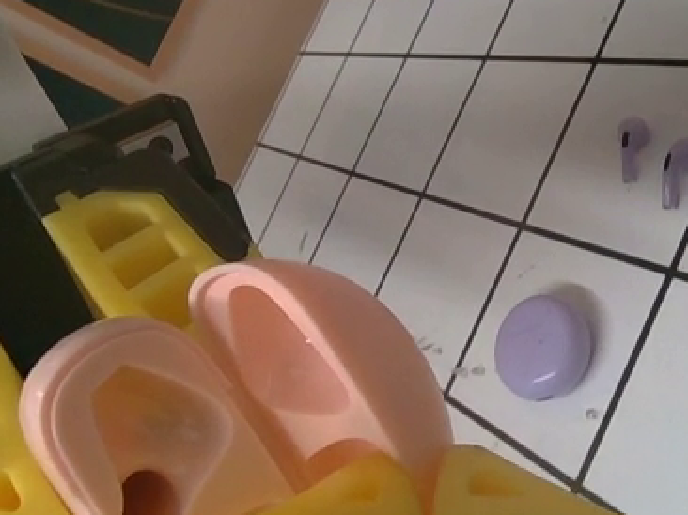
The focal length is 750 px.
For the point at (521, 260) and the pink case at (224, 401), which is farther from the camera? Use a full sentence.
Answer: For the point at (521, 260) versus the pink case at (224, 401), the deeper object is the point at (521, 260).
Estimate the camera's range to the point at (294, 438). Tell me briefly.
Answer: The point at (294, 438) is at a depth of 0.094 m.
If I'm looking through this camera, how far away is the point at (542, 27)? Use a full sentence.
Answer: Judging by eye, the point at (542, 27) is 0.441 m from the camera.
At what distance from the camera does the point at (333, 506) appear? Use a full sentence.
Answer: Judging by eye, the point at (333, 506) is 0.077 m from the camera.
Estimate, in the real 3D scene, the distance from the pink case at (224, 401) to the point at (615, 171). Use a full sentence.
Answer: The distance separating the pink case at (224, 401) and the point at (615, 171) is roughly 0.307 m.
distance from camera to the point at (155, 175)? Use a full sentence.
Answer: The point at (155, 175) has a depth from the camera of 0.142 m.
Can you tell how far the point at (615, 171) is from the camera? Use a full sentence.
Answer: Along the camera's viewing axis, the point at (615, 171) is 0.354 m out.
